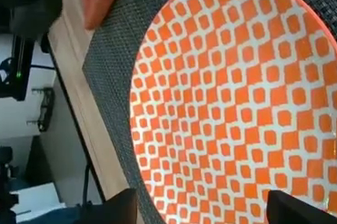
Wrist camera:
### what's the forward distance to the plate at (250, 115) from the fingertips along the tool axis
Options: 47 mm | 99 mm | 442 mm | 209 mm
99 mm

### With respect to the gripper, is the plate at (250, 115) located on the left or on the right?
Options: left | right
right

